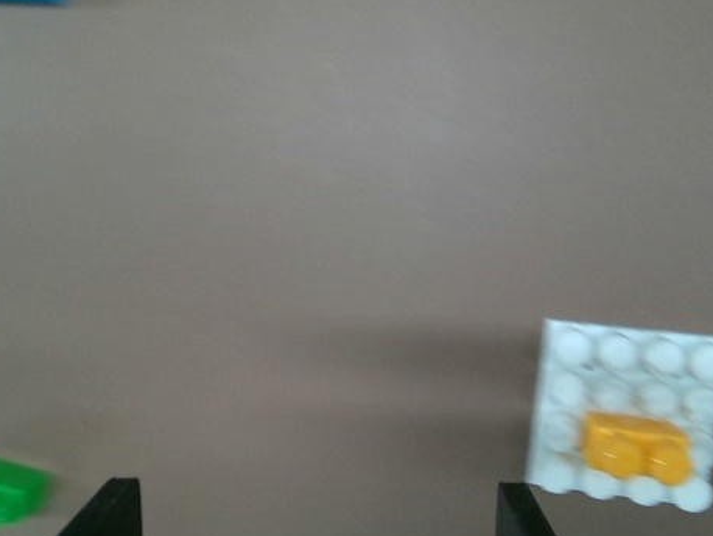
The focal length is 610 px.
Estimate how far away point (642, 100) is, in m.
0.422
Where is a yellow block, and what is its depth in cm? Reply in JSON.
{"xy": [626, 446], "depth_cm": 39.8}
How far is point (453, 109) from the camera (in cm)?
44.1
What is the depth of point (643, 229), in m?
0.432
